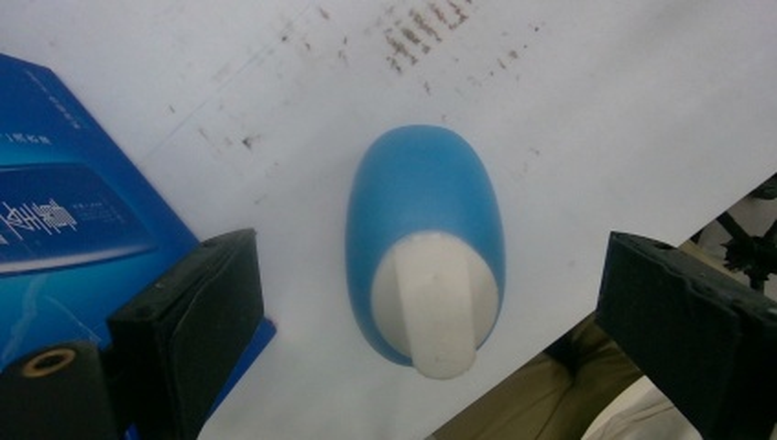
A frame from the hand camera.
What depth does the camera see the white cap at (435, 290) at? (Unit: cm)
I'd estimate 9.5cm.
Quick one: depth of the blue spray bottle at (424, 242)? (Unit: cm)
Approximately 10.1cm.
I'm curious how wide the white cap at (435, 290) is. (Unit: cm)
That'd be about 3.2cm.
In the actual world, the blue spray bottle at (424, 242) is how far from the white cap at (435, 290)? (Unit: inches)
0.5in
